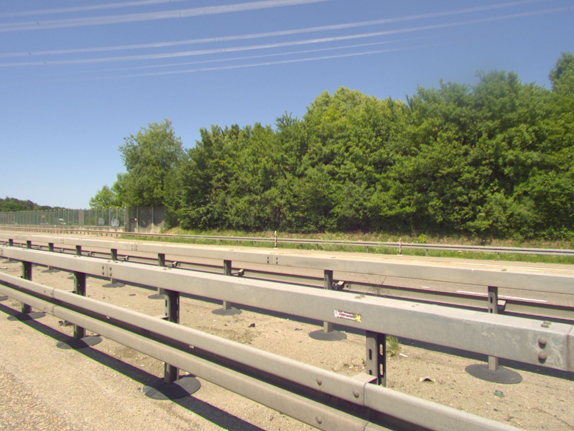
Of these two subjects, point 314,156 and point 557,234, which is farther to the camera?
point 314,156

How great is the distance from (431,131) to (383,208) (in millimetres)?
6462

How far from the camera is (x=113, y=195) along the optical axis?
61.6 metres

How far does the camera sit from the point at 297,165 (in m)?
37.8

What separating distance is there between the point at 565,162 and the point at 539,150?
5005 millimetres

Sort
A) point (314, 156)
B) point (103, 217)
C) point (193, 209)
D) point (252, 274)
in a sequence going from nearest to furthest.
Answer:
point (252, 274) < point (314, 156) < point (193, 209) < point (103, 217)

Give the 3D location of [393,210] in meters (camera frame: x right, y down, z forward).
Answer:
(8.15, -0.35, 30.97)

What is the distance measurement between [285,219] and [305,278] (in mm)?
25594

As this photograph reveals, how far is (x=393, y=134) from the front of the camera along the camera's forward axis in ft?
105

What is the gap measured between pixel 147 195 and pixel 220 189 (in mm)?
11354

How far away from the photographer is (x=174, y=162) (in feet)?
167

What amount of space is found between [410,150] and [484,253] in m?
10.1

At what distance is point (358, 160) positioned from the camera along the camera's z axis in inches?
1406

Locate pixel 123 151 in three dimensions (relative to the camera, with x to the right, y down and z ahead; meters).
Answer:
(-20.64, -7.81, 50.39)

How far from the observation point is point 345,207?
3330 cm

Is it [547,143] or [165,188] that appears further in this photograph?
[165,188]

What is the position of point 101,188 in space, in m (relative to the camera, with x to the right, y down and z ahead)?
(-28.33, -3.95, 61.13)

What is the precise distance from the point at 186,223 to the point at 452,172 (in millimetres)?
28929

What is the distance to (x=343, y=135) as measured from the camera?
36.4m

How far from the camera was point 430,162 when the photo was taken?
1111 inches

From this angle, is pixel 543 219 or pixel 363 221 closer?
pixel 543 219

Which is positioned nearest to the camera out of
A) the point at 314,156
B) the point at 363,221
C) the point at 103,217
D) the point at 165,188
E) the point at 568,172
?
the point at 568,172

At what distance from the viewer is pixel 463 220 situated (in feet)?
98.9
